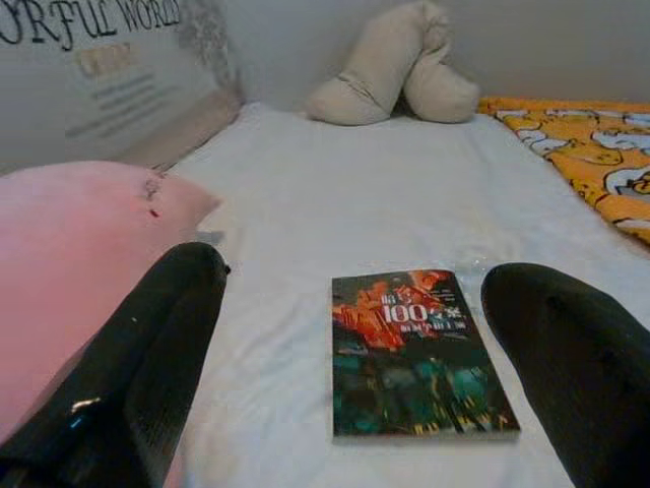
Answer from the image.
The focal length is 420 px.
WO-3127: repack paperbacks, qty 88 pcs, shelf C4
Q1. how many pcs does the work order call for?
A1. The work order calls for 88 pcs.

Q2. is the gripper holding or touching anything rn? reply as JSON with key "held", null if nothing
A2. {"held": null}

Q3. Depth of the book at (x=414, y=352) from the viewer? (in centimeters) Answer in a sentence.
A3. Relative to the camera, the book at (x=414, y=352) sits at a depth of 39.6 centimeters.

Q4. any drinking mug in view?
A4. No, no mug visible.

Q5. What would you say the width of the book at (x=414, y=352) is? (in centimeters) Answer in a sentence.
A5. Measured across, the book at (x=414, y=352) comes to 14.6 centimeters.

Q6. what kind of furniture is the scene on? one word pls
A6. Bed

